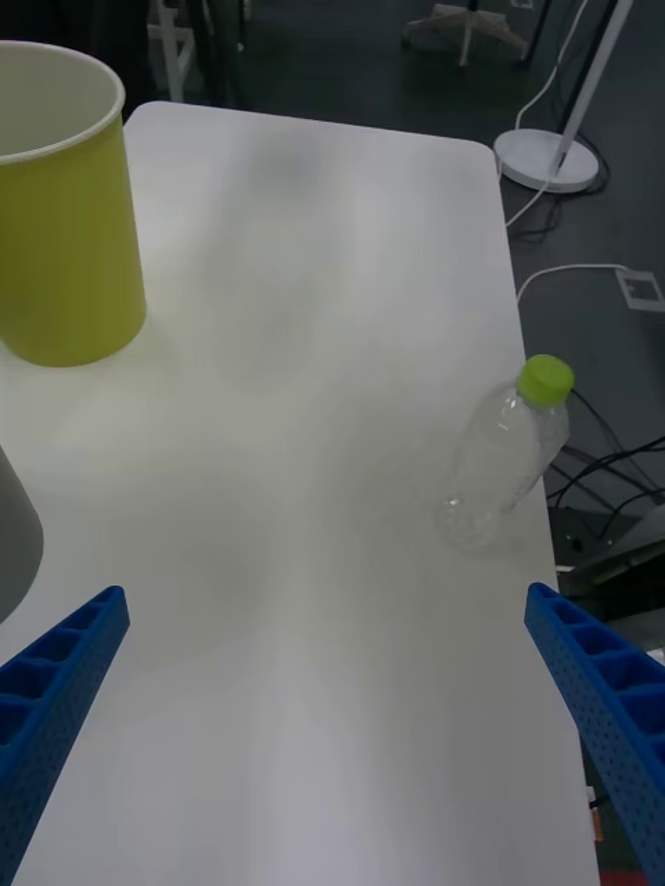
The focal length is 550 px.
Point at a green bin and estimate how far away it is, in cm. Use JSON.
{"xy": [63, 209], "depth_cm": 42.8}
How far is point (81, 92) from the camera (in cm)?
48.7
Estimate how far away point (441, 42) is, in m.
3.111
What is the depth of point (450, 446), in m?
0.545
